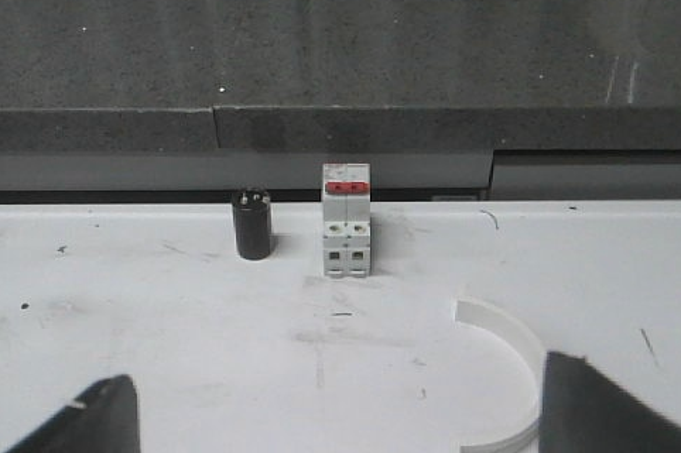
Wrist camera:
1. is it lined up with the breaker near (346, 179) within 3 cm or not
no
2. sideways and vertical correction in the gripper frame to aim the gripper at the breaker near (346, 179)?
The gripper should go 0.5 cm right and 7.1 cm down.
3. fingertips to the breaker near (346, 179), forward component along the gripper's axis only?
Around 39.3 cm forward.
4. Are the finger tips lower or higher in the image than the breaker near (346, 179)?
The finger tips are lower in the image.
